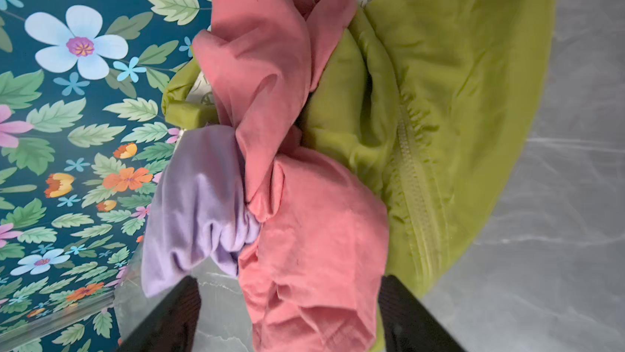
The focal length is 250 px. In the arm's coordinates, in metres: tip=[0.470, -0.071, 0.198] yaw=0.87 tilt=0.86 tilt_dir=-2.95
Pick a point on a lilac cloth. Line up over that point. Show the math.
Lilac cloth: at (202, 224)
Where the gripper would land: (367, 236)
Error right in the picture ≈ -0.104 m
Error up in the picture ≈ -0.002 m
Picture right, in the arm's axes = (cos(yaw), sin(yaw)) = (cos(0.87), sin(0.87)) = (0.645, 0.764)
Picture up, in the arm's axes = (-sin(yaw), cos(yaw)) = (-0.764, 0.645)
Move = error right × picture right + error up × picture up = -0.104 × (0.645, 0.764) + (-0.002) × (-0.764, 0.645) = (-0.066, -0.081) m
New position = tip + move = (0.470, -0.071) + (-0.066, -0.081) = (0.404, -0.152) m
Distance to move = √((-0.066)² + (-0.081)²) = 0.104 m
Lined up already (within 0.02 m)? 0.104 ≥ 0.02, so no
